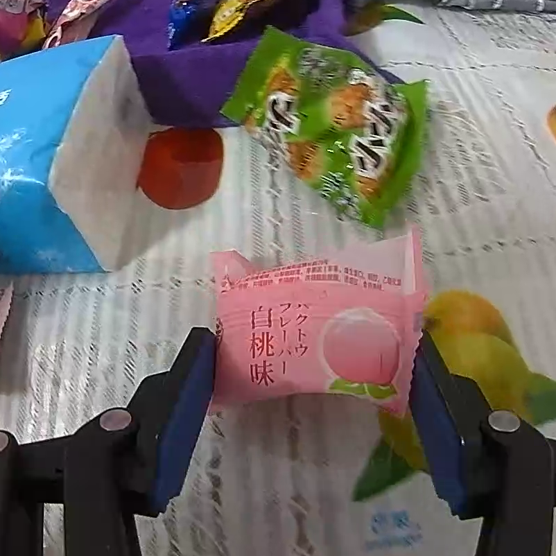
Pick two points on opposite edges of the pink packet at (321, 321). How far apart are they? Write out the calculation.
Actual span: about 5.4 cm
Opposite edges: (216, 323), (422, 321)
Span in pixels = sqrt((422 - 216)^2 + (323 - 321)^2) = 206 px
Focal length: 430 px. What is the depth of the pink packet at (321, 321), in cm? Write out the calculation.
Depth = focal length * actual span / span in pixels = 430 * 5.4 / 206 = 11.3 cm
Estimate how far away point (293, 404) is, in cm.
12.6
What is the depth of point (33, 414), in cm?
12.1
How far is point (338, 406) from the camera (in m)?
0.125
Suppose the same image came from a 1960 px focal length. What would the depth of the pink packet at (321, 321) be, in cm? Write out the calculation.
Depth = focal length * actual span / span in pixels = 1960 * 5.4 / 206 = 51.4 cm
